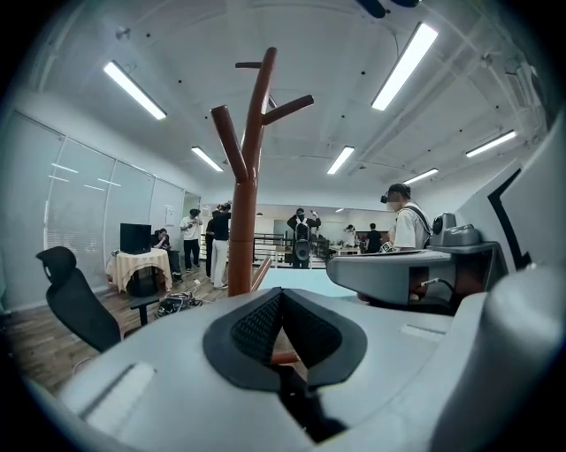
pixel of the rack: (243, 222)
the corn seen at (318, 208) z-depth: Corn not visible
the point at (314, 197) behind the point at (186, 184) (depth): 3.5 ft
